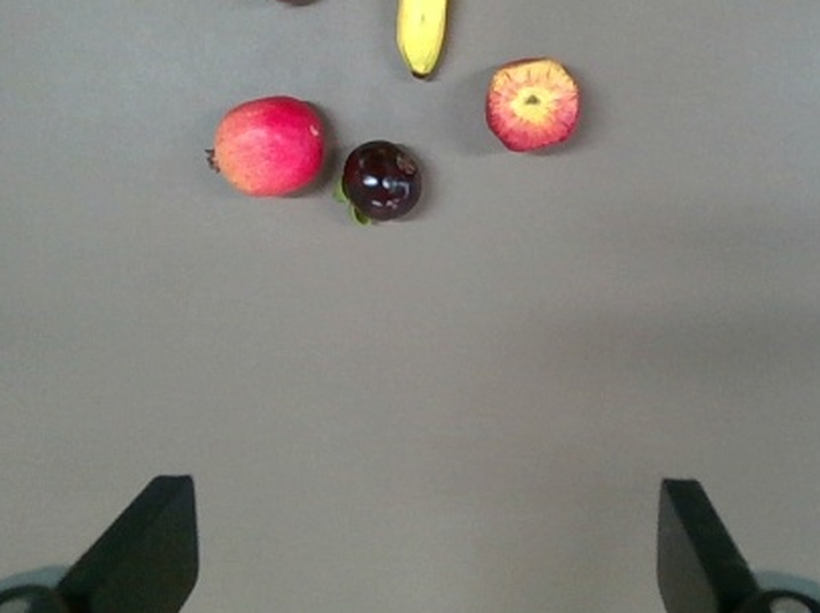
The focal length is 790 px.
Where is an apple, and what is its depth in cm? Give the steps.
Location: (535, 102)
Endpoints: (486, 105), (580, 105)
Apparent size = 580 − 486 = 94 px
Actual size ≈ 6.6 cm
Distance from the camera = focal length × actual size / apparent size = 790 × 6.6 / 94 = 55.5 cm
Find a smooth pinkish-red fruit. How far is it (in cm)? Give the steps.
Location: (270, 142)
Endpoints: (213, 145), (324, 145)
Apparent size = 324 − 213 = 111 px
Actual size ≈ 7.9 cm
Distance from the camera = focal length × actual size / apparent size = 790 × 7.9 / 111 = 56.2 cm
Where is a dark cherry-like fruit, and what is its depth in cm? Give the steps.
Location: (381, 174)
Endpoints: (341, 181), (420, 181)
Apparent size = 420 − 341 = 79 px
Actual size ≈ 5.8 cm
Distance from the camera = focal length × actual size / apparent size = 790 × 5.8 / 79 = 58.0 cm
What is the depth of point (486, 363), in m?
0.640
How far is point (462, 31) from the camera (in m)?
0.611
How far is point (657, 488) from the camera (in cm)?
64.7
